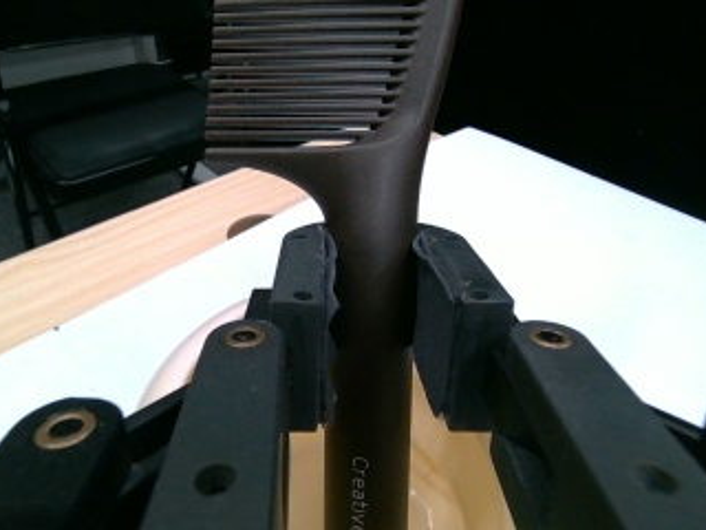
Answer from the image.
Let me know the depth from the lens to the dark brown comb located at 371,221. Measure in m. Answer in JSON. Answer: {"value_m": 0.098}
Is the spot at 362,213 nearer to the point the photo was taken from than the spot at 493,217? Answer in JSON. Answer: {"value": true}
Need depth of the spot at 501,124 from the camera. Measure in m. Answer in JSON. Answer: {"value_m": 1.057}
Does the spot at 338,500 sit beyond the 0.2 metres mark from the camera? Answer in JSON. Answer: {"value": false}
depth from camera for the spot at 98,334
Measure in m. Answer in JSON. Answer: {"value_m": 0.238}
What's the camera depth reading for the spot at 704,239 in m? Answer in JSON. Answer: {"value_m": 0.362}
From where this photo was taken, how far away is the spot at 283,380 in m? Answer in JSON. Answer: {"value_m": 0.065}
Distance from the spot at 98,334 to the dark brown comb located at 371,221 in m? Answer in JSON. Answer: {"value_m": 0.198}
